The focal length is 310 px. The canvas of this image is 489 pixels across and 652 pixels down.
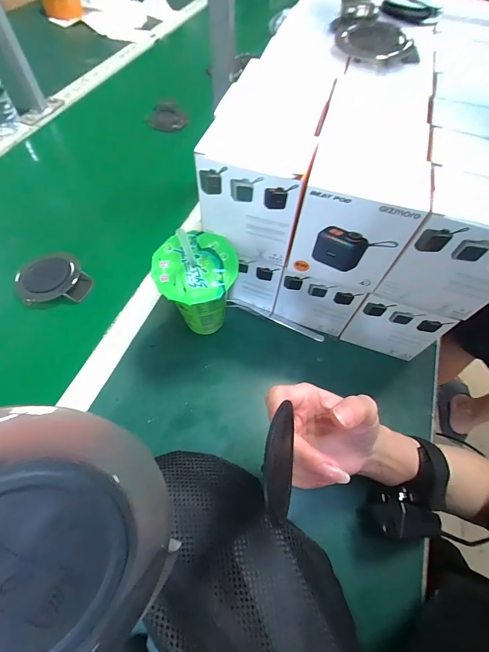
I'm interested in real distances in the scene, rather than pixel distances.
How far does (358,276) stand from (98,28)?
1.056 meters

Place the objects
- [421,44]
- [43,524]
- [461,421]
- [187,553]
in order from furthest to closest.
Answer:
[461,421] > [421,44] > [187,553] > [43,524]

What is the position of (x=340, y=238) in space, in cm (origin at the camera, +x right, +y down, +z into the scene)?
(8.9, -8.1, 28.9)

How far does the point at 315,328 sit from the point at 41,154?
0.683 meters

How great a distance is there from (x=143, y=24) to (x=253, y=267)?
3.203 feet

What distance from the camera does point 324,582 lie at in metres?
0.270

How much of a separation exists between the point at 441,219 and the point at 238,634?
34.5cm

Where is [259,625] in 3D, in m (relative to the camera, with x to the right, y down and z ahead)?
(0.011, 0.221, 0.230)

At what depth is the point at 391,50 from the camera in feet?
1.176

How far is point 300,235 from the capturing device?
0.300 meters

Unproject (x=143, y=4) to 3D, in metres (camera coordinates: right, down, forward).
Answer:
(-0.288, -0.921, 0.891)

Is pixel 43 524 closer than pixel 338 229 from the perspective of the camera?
Yes

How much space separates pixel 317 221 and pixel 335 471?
0.665ft

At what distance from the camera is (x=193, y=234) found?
336 millimetres

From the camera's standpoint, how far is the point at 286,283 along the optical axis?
0.375 metres

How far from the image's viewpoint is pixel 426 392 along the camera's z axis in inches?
15.46

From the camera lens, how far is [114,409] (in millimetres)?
366

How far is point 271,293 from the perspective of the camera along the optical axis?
39.8 centimetres

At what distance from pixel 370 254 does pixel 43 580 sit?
0.306 meters

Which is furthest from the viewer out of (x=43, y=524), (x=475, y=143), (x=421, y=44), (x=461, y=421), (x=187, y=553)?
(x=461, y=421)

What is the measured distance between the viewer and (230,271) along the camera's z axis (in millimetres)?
320

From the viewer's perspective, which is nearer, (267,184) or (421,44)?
(267,184)

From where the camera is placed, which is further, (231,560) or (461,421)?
(461,421)
